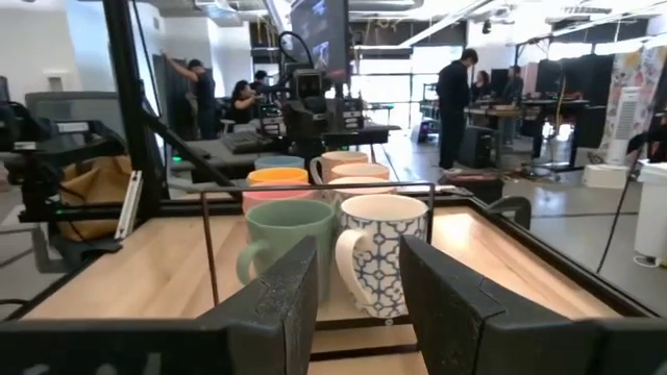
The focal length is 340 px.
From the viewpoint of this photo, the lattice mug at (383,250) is 30.6 centimetres away.
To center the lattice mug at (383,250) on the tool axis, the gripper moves 3.7 centimetres right and 10.4 centimetres down.
